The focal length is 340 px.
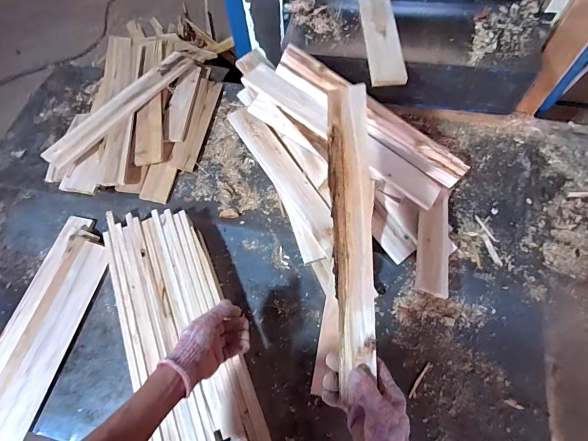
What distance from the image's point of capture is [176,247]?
2.496ft

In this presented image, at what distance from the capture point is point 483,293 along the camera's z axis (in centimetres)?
73.4

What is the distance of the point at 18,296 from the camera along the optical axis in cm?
80.6

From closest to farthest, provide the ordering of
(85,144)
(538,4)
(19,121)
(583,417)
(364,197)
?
(364,197), (583,417), (538,4), (85,144), (19,121)

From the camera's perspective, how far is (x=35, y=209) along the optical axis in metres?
0.899

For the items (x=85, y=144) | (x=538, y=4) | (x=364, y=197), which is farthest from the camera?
(x=85, y=144)

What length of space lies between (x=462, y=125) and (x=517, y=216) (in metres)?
0.291

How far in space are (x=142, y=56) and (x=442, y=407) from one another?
1179 millimetres

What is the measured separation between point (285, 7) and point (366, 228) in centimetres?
61.0

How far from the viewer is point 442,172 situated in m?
0.792

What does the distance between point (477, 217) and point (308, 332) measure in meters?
0.487

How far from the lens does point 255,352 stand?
27.85 inches

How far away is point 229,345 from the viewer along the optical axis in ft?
1.943

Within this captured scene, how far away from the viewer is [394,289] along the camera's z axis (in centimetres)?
75.1

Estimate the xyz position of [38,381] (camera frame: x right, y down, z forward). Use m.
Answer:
(-0.524, 0.330, 0.695)

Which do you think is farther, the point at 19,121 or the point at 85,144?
the point at 19,121

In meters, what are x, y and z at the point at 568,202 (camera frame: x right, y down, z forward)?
(0.663, -0.043, 0.819)

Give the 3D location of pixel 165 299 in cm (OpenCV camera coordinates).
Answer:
(-26.8, 16.5, 70.6)

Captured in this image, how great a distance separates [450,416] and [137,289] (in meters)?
0.669

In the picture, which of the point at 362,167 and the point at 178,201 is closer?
the point at 362,167

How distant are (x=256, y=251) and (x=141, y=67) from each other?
2.187 ft

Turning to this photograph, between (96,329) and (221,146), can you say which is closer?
(96,329)

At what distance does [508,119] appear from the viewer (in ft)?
3.001
